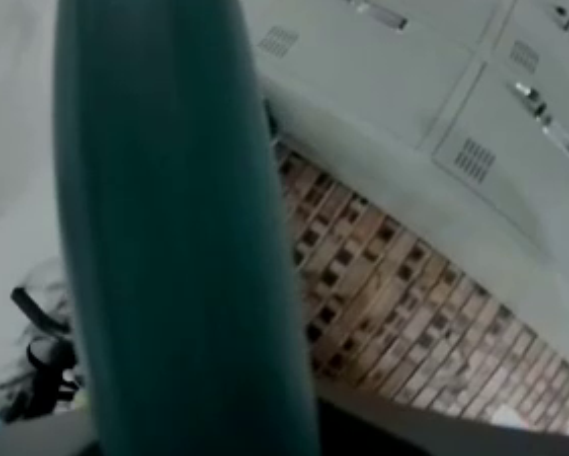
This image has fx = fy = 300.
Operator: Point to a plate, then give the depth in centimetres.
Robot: I don't see a plate.
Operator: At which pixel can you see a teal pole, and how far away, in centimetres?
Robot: (167,130), 6.2 cm
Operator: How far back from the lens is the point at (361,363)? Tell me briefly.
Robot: 96.8 cm from the camera.
